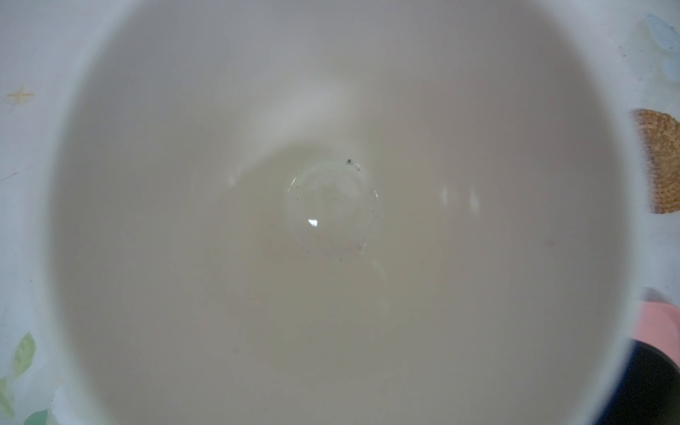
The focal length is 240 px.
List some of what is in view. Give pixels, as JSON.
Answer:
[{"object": "white cup", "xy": [331, 258]}]

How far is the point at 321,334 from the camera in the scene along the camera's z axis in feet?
0.572

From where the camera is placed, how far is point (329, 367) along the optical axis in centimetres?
7.2

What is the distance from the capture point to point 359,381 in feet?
0.520

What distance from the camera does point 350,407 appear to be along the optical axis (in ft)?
0.192

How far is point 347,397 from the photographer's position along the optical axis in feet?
0.200

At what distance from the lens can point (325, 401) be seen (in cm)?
6.2
